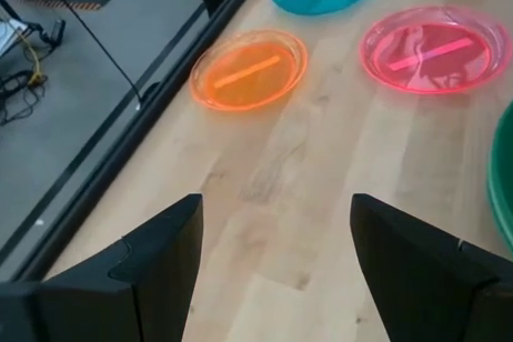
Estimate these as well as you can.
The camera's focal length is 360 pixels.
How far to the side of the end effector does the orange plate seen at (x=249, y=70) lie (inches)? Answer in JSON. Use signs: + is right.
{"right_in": -0.2}

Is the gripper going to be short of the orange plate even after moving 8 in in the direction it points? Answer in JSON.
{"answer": true}

